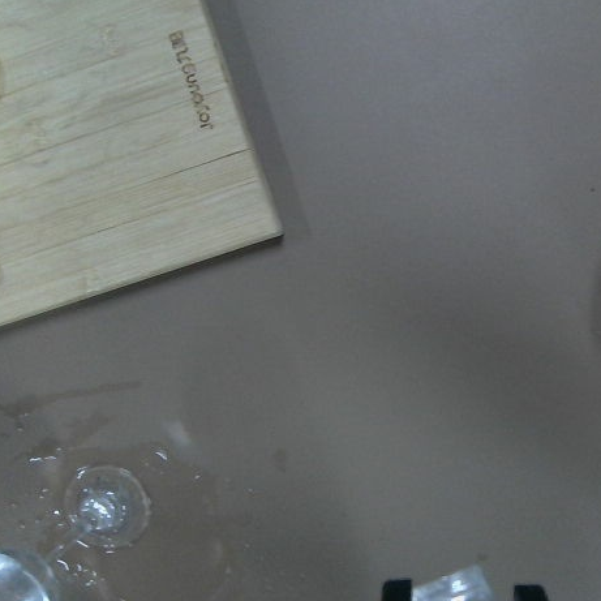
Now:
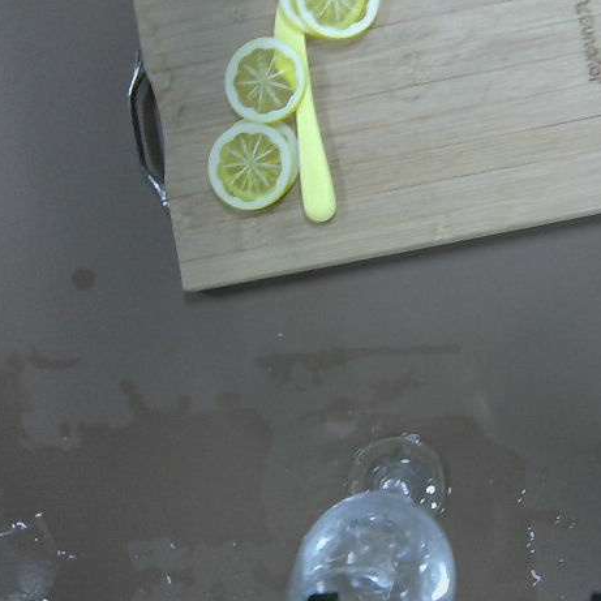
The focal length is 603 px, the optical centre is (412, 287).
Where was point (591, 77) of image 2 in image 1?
[201, 123]
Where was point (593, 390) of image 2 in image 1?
[261, 406]
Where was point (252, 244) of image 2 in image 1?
out of view
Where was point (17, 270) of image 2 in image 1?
out of view
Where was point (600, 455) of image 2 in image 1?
[275, 461]
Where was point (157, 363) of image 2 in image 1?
out of view
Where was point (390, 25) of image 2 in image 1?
[8, 95]
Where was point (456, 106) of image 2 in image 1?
[83, 166]
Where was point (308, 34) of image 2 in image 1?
out of view
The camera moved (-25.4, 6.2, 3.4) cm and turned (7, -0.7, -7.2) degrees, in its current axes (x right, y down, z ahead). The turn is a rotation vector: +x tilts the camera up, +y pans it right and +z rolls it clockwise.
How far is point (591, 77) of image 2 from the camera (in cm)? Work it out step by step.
Same point in image 1: (201, 123)
Lens distortion: small
Without the rotation = (201, 123) rotated by (-7, 0.7, 7.2) degrees = (232, 177)
Shift in x = 232 − 591 = -359 px
Pixels from centre = 232 − 412 = -180 px
Depth = (focal length × move right − pixels from centre × move ahead) / shift = (603 × (-25.4) − (-180) × 3.4) / (-359) = (-15316.2 − (-612)) / (-359) = -14704.2 / (-359) = 41.0 cm
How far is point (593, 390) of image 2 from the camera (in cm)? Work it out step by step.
Same point in image 1: (261, 406)
Lens distortion: small
Without the rotation = (261, 406) rotated by (-7, 0.7, 7.2) degrees = (246, 464)
Shift in x = 246 − 593 = -347 px
Pixels from centre = 246 − 412 = -166 px
Depth = (focal length × move right − pixels from centre × move ahead) / shift = (603 × (-25.4) − (-166) × 3.4) / (-347) = (-15316.2 − (-564.4)) / (-347) = -14751.8 / (-347) = 42.5 cm
